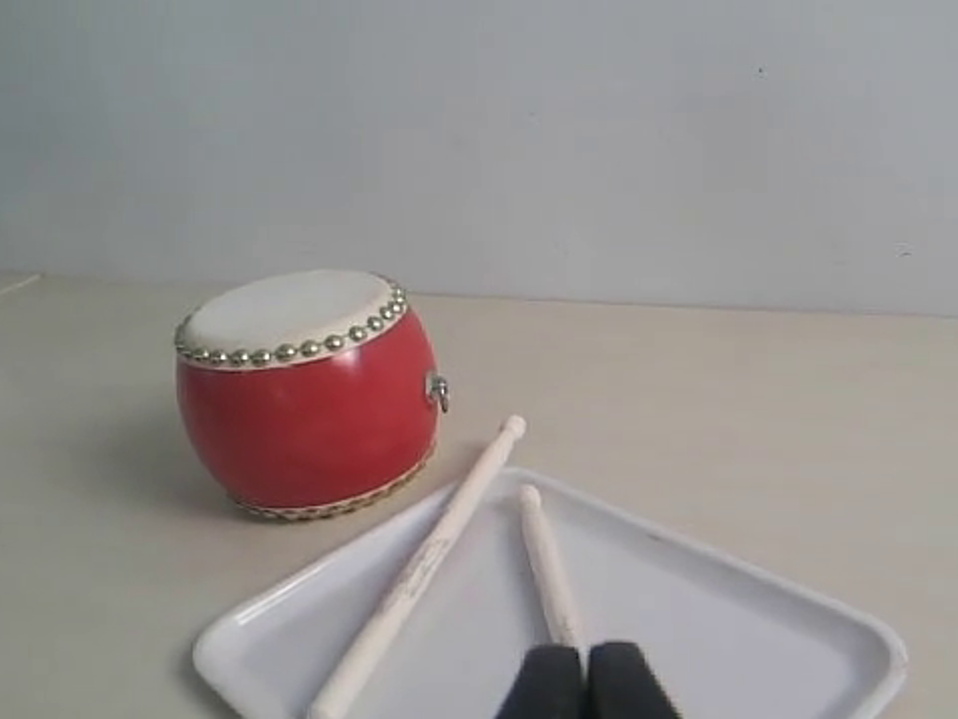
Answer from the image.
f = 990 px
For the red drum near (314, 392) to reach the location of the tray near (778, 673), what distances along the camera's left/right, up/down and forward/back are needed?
Right by 0.209 m, down by 0.116 m and back by 0.100 m
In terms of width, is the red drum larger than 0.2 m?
No
